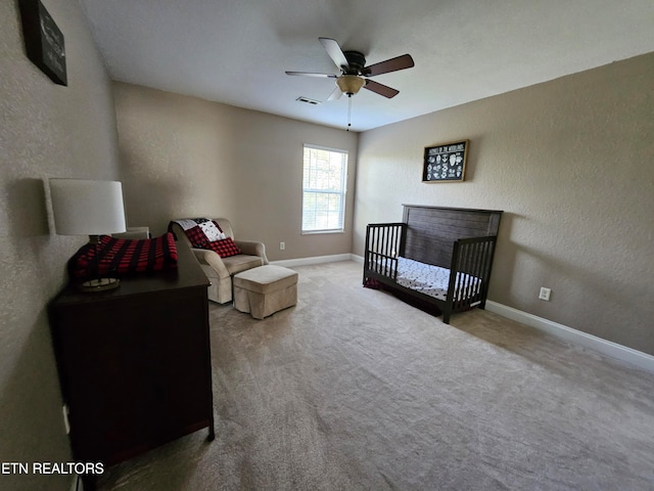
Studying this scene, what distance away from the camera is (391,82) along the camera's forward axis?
2.65m

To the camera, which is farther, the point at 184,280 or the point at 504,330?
the point at 504,330

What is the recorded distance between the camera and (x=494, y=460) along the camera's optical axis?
4.26 feet

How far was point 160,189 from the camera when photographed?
10.7ft

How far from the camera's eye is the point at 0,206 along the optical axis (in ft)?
2.36

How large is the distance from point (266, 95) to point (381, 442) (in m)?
3.50

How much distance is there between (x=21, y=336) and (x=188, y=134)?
3.19 m

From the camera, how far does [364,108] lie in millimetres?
3453

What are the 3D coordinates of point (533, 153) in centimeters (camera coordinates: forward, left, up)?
(262, -209, 93)

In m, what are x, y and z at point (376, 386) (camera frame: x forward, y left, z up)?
(1.77, -0.34, -0.96)

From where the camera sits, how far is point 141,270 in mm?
1297

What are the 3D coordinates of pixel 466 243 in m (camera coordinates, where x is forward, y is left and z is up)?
(2.73, -1.47, 0.02)

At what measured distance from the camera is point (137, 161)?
3078 mm

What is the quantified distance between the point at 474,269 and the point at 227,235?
312 centimetres

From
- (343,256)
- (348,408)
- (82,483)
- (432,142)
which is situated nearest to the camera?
(82,483)

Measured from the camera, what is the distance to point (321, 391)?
5.57 feet

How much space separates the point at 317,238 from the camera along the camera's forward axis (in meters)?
4.73

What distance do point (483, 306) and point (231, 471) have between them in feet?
9.85

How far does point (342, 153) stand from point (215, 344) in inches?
150

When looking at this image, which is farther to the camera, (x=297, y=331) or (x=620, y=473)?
(x=297, y=331)

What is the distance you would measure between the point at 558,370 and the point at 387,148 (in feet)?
11.5

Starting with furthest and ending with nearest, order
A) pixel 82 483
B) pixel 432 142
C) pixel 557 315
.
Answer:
pixel 432 142 → pixel 557 315 → pixel 82 483

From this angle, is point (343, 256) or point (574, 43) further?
point (343, 256)
